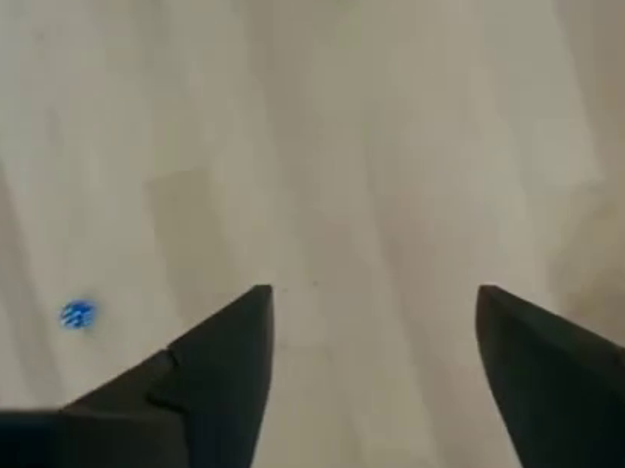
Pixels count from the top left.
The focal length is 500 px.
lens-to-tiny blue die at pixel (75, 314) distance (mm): 336
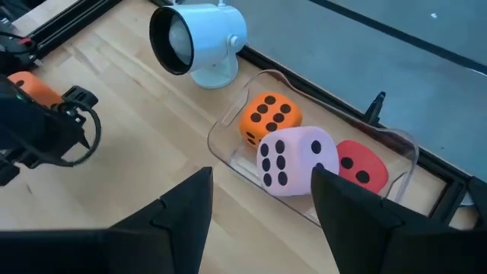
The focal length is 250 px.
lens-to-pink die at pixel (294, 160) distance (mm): 287
